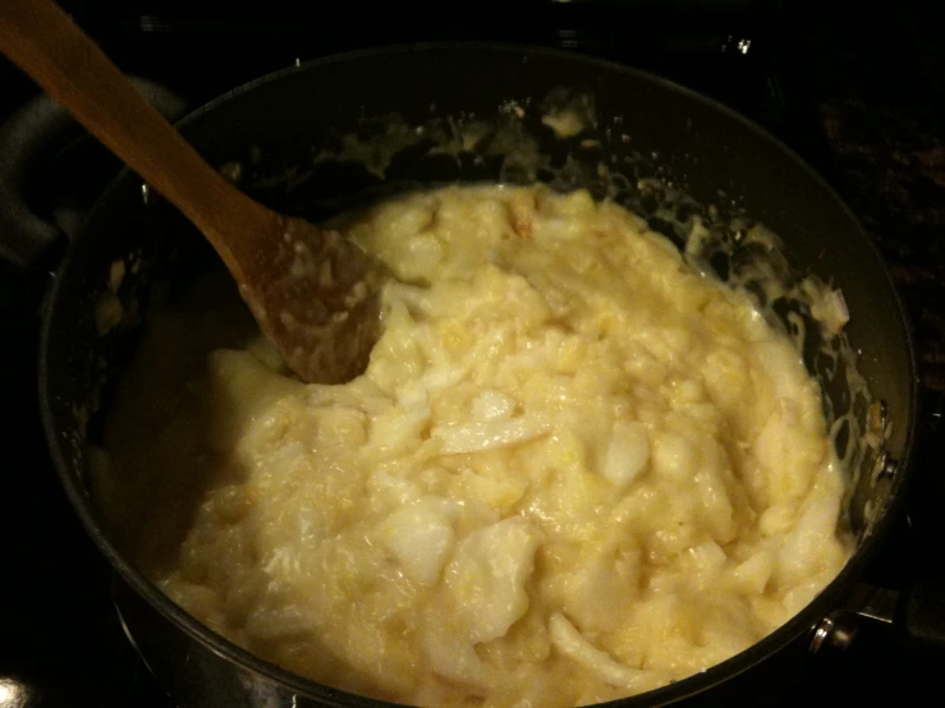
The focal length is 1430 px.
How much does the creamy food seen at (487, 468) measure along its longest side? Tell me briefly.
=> Somewhere around 23.5 centimetres.
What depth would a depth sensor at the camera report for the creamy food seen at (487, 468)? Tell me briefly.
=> Estimated at 46.0 centimetres.
